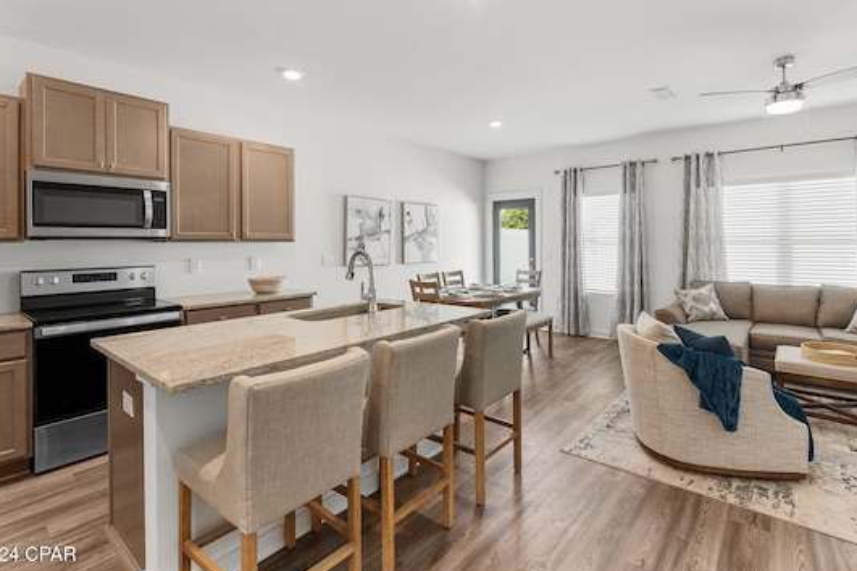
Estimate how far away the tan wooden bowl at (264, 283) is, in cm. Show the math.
Endpoints: (247, 280), (285, 279)
Real span: about 33.2 cm
Apparent span = sqrt((285 - 247)^2 + (280 - 279)^2) = 38 px
Focal length: about 450 px
Distance = focal length * real span / apparent span = 450 * 33.2 / 38 = 393.2 cm
